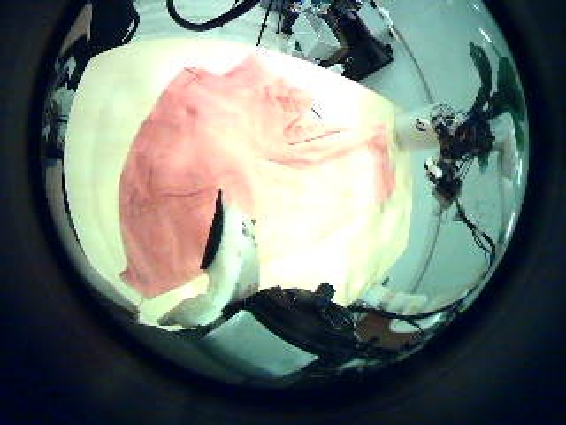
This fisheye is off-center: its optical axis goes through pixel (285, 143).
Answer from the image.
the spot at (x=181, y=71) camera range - 13 cm.
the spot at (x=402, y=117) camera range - 45 cm.
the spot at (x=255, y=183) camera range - 17 cm.
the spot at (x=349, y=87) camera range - 34 cm.
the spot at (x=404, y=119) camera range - 43 cm.
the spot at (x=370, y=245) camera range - 29 cm.
